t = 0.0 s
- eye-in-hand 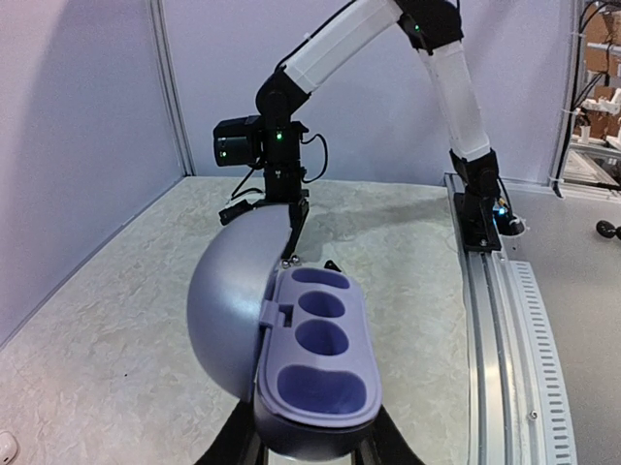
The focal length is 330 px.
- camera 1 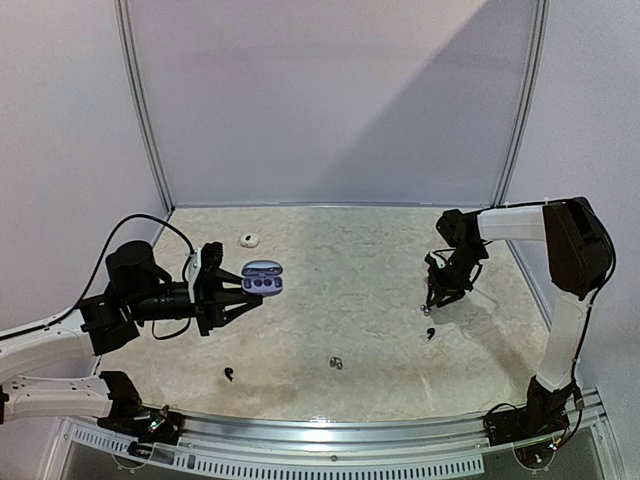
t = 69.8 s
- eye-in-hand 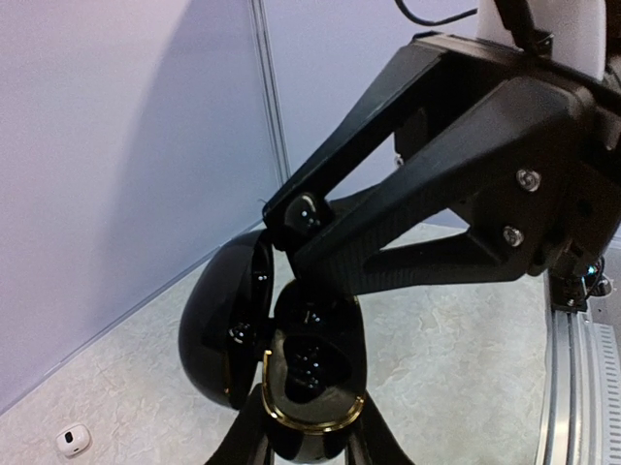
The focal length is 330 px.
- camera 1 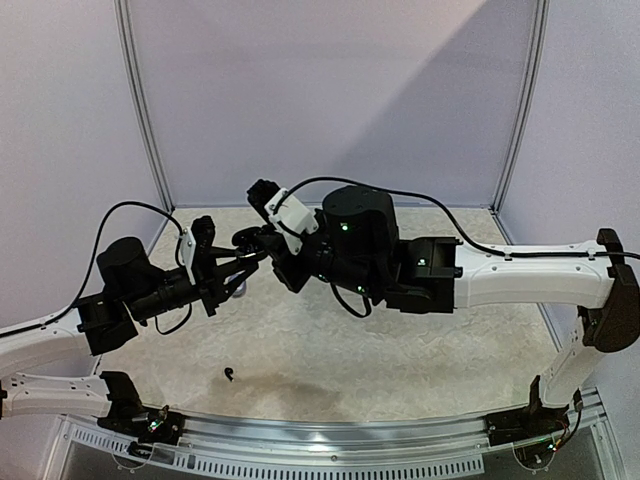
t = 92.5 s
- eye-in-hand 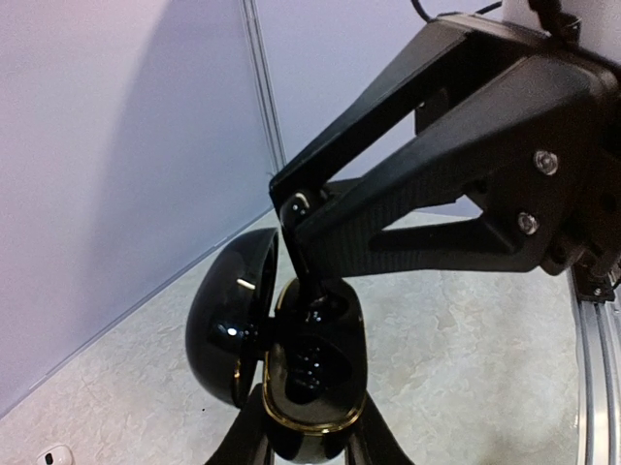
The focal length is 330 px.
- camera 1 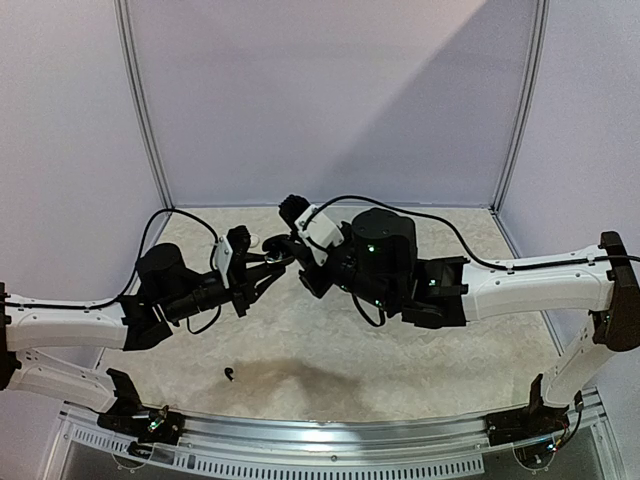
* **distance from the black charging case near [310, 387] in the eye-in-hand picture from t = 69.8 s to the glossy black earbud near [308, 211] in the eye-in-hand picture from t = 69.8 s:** 4.4 cm
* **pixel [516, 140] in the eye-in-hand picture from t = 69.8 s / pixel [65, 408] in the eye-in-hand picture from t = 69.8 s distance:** 61.3 cm
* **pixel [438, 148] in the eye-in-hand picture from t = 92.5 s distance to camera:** 6.3 cm
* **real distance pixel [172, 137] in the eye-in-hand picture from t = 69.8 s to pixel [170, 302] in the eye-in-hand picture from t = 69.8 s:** 35.5 cm
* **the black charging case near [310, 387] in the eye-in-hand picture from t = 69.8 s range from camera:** 6.9 cm
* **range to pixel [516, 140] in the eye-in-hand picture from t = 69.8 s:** 6.1 cm
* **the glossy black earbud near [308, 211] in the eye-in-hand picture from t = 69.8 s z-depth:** 8.7 cm
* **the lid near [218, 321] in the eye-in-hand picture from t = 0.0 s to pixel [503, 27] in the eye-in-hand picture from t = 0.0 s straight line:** 78.0 cm
